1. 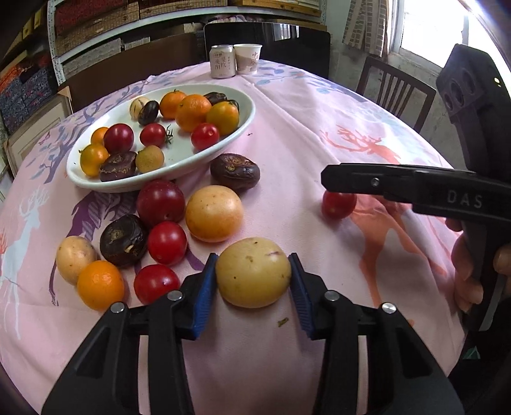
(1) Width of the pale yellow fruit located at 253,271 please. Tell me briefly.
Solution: 1.6 inches or so.
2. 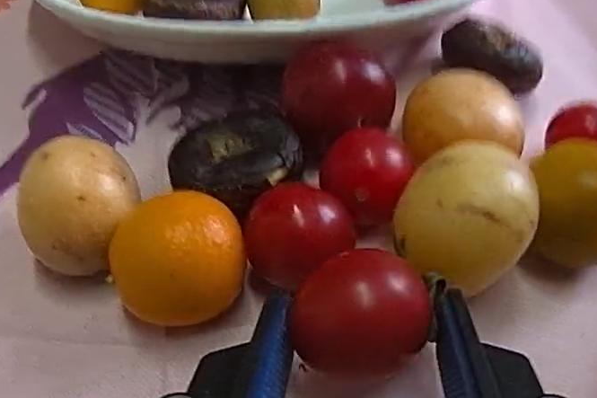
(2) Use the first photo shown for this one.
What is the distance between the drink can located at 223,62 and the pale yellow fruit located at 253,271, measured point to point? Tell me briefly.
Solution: 19.2 inches
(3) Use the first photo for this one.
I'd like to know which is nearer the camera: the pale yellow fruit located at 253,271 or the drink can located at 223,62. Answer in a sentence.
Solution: It looks like the pale yellow fruit is nearer.
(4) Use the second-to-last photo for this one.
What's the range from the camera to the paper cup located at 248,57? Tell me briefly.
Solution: 15.2 inches.
